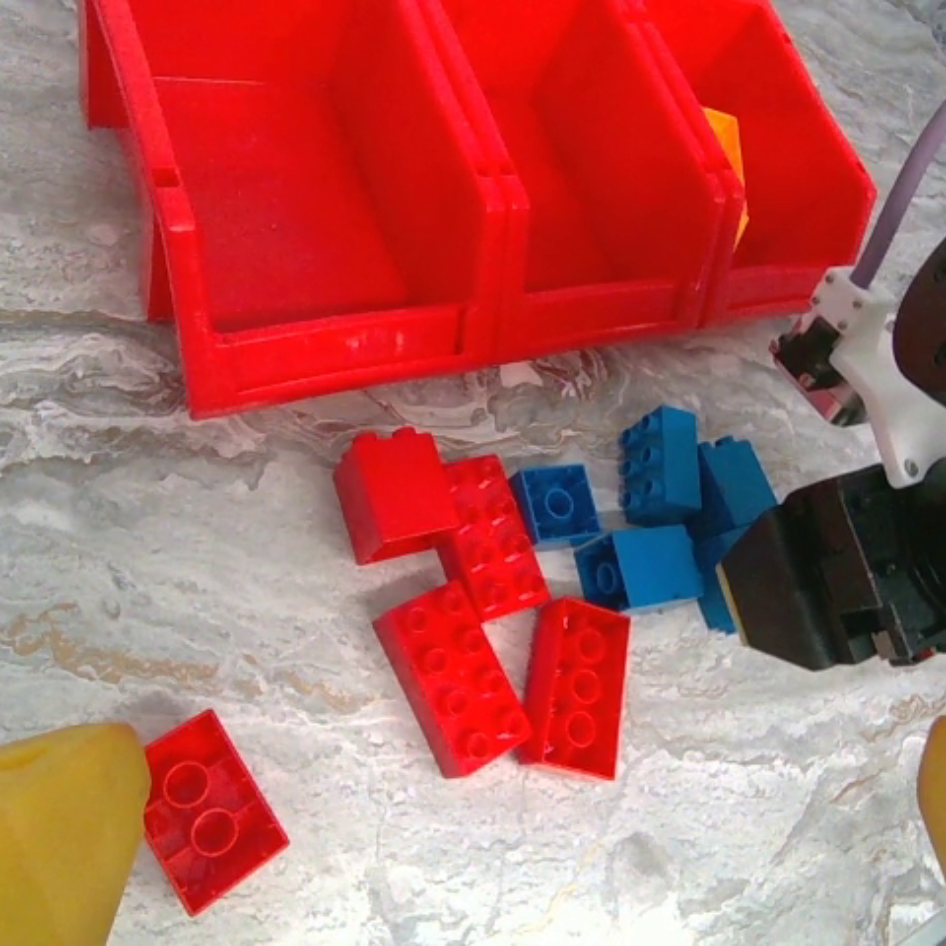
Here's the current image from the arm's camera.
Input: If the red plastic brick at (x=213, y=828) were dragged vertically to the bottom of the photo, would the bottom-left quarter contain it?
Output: yes
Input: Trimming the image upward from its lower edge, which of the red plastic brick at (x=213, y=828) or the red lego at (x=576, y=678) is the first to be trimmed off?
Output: the red plastic brick
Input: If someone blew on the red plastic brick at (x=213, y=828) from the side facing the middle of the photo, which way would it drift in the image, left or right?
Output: left
